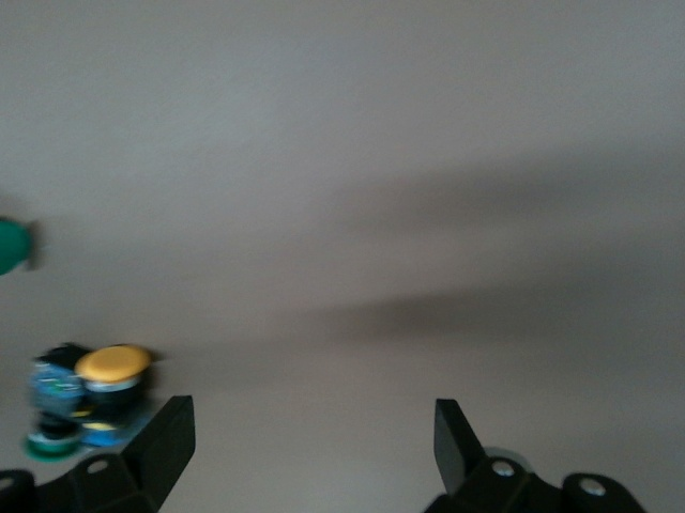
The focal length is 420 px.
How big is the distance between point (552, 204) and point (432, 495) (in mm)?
225

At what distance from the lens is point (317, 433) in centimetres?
30.2

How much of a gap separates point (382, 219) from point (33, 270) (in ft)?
0.816

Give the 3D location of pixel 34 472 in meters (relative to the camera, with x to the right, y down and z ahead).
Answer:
(-0.257, 0.178, 0.340)

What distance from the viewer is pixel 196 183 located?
0.862 feet

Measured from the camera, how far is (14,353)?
31.1 cm

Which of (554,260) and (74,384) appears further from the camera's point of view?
(74,384)

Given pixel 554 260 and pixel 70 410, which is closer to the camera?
pixel 554 260

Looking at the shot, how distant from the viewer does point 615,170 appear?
236 mm

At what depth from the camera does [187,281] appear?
11.05 inches

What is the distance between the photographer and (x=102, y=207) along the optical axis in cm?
27.3

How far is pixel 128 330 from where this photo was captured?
0.970 ft

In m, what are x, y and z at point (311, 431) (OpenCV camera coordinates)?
(-0.024, 0.127, 0.302)

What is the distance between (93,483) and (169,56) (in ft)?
0.759

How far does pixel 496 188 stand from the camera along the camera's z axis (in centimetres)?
24.5

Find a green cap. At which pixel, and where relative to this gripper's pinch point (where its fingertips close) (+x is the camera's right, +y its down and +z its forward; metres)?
[12,243], offset (-0.208, -0.070, 0.106)

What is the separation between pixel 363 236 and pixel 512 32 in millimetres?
140

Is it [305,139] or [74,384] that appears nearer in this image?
[305,139]
